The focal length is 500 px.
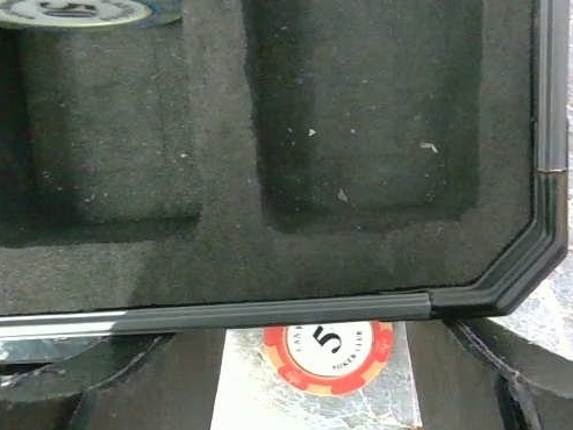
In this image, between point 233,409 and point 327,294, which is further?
point 233,409

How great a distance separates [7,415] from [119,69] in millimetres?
81

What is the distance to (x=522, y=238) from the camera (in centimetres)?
9.1

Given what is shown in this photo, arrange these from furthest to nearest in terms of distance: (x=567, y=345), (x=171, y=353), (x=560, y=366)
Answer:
(x=567, y=345) → (x=171, y=353) → (x=560, y=366)

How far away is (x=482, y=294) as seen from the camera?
0.300 feet

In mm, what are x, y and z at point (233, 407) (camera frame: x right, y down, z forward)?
(-17, 62, 163)

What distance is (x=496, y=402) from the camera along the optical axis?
0.232 feet

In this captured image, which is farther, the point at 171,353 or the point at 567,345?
the point at 567,345

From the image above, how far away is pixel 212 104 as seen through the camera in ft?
0.292

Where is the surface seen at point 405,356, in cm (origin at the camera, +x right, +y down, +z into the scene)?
(3.8, 4.5, 15.7)

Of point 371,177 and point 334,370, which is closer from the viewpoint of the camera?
point 371,177

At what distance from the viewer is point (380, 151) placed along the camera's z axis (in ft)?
0.366

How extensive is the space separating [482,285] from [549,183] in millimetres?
22

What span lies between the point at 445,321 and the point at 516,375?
2.8 centimetres

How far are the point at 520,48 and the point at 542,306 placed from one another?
0.095 meters

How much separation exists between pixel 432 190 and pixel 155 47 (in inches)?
2.67

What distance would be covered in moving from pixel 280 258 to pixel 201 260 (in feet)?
0.048

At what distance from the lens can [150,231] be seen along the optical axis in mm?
101

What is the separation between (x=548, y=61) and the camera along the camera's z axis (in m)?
0.085

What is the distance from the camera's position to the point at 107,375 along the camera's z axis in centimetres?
7.6

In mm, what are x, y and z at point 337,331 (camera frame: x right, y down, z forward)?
(16, 37, 156)

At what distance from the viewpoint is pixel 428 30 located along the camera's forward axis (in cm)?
10.7

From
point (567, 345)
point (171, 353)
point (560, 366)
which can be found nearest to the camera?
point (560, 366)
